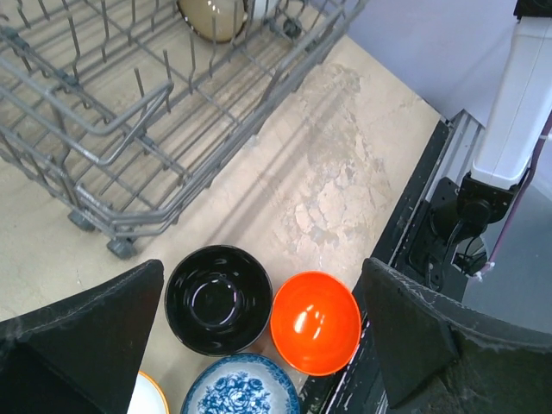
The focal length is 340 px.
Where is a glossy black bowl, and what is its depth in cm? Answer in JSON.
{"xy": [219, 288], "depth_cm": 39.2}
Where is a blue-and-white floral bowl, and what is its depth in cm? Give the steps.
Location: (242, 383)
Edge pixels: (194, 383), (291, 383)
Size in the image = 291 - 194 = 97 px
Actual size ~ 9.8 cm
Distance = focal length * actual size / size in the image = 340 * 9.8 / 97 = 34.4 cm
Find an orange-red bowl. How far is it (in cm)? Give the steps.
Location: (315, 319)
Edge pixels: (307, 373), (324, 274)
Size in the image = sqrt((324 - 307)**2 + (373 - 274)**2) = 100 px
Actual size ~ 11.1 cm
Distance = focal length * actual size / size in the image = 340 * 11.1 / 100 = 37.7 cm
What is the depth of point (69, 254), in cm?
36.6
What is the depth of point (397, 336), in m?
0.10
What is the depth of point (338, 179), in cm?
53.1
